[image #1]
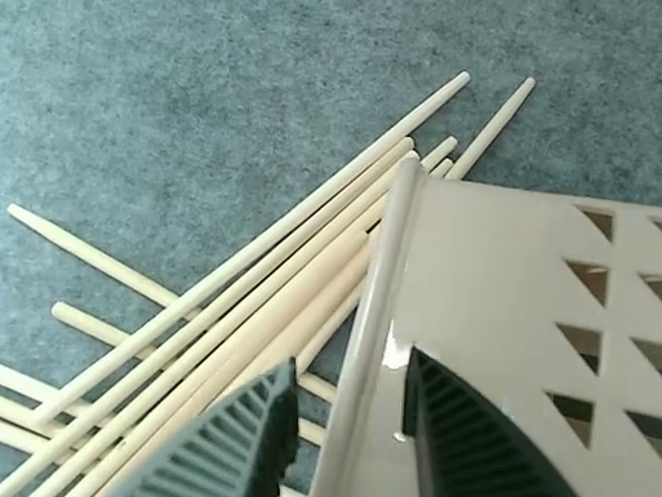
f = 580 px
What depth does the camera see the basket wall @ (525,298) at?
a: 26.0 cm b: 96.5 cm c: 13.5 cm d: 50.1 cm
c
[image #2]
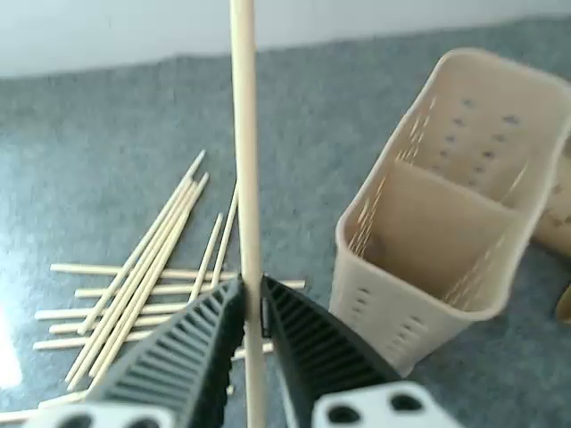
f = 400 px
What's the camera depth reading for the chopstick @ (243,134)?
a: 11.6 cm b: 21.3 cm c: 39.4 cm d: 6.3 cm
a
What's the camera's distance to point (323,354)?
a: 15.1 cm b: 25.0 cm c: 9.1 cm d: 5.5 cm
c
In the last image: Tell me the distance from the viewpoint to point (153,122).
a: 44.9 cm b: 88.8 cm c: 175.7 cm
a
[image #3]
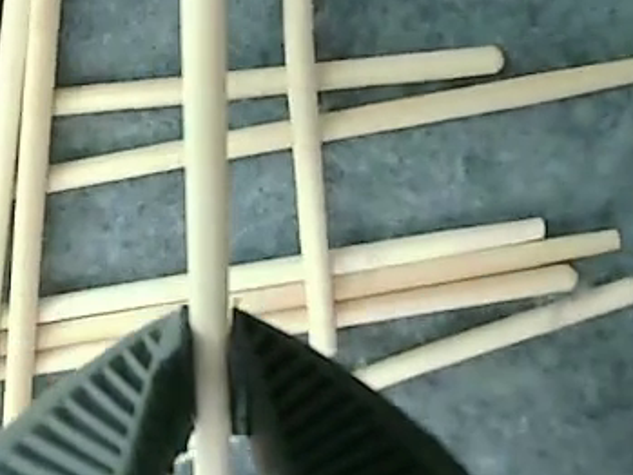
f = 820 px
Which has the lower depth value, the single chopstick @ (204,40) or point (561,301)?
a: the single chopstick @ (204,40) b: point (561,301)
a
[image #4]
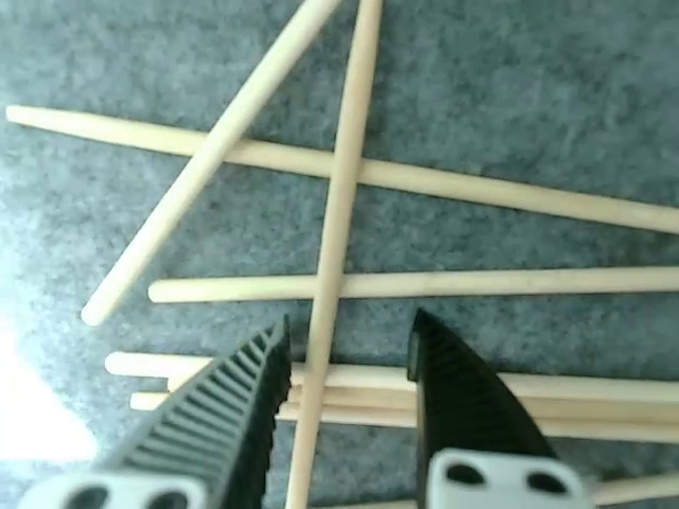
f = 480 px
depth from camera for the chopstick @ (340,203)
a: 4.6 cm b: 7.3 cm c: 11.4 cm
c
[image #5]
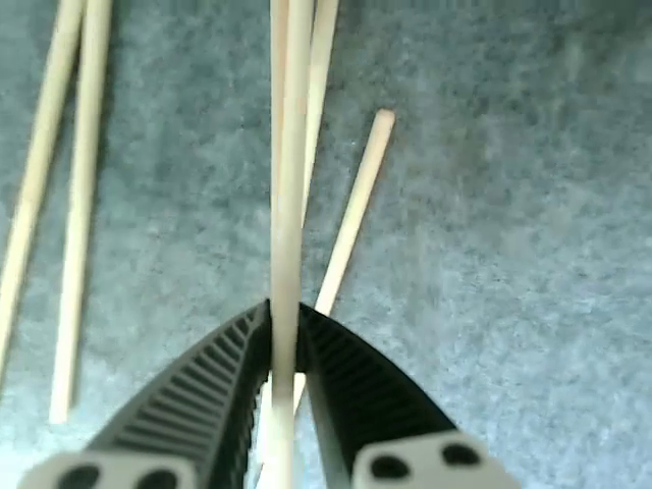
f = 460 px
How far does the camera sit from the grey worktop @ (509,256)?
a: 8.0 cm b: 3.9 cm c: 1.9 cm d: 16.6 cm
d
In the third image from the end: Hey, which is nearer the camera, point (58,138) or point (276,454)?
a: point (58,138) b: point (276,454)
b
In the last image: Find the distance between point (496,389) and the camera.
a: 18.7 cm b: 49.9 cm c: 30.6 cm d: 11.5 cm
a
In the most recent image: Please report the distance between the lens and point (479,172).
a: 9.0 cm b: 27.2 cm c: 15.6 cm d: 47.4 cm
c
